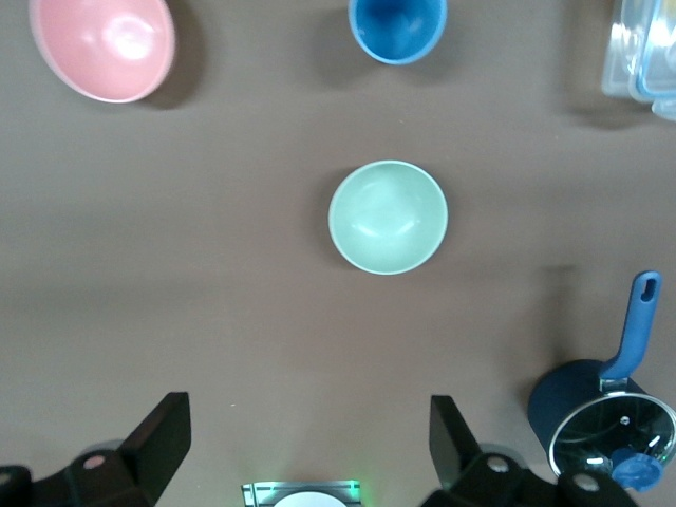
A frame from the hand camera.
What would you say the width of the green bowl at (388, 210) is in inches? roughly 5.4 in
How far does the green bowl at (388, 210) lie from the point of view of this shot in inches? roughly 20.4 in
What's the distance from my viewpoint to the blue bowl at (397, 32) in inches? roughly 17.7 in
